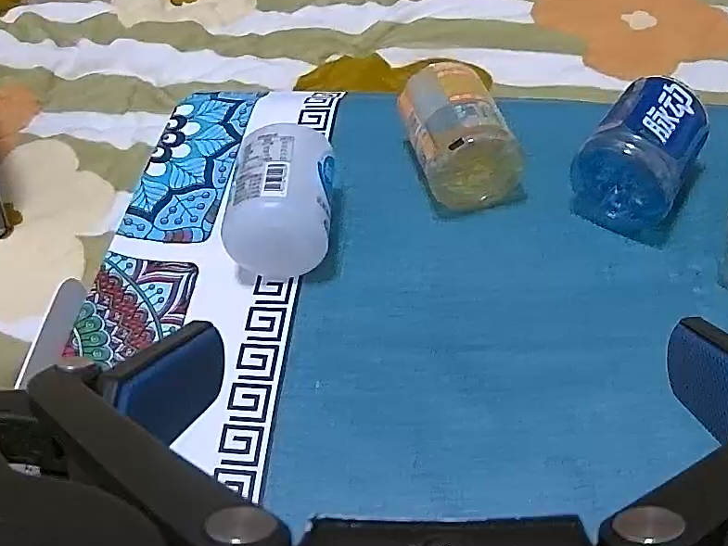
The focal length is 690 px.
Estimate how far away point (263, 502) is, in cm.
28.8
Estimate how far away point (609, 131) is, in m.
0.39
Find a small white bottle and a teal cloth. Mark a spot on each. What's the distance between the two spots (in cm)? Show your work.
Small white bottle: at (275, 222), depth ≈ 35.3 cm
Teal cloth: at (477, 365), depth ≈ 34.5 cm
Offset in the image plane ≈ 12.7 cm
Depth offset = 35.3 − 34.5 = 0.8 cm
Total distance = √(offset in the image plane² + depth offset²) = √(12.7² + 0.8²) = 12.7 cm
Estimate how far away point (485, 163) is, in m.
0.40
